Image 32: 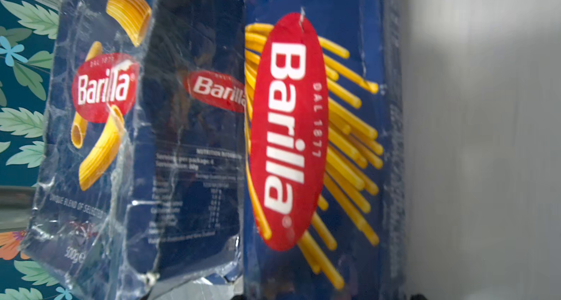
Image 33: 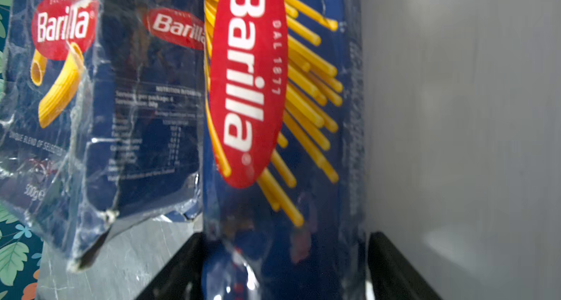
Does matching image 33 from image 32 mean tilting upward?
No
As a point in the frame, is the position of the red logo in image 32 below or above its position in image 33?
Below
